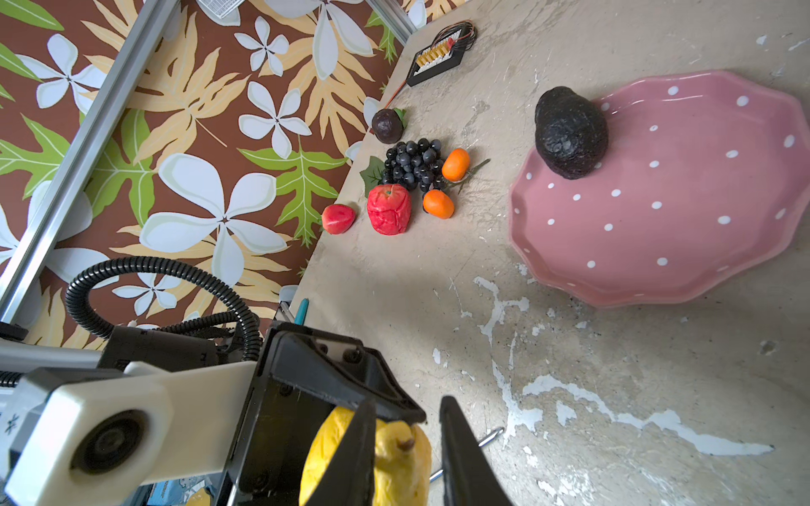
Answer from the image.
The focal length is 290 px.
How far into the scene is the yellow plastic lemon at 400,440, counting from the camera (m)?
0.101
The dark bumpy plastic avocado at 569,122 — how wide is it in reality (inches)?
2.8
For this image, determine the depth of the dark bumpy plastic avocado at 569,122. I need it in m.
0.246
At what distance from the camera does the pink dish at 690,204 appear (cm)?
21.3
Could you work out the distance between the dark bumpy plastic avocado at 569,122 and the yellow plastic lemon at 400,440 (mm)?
264
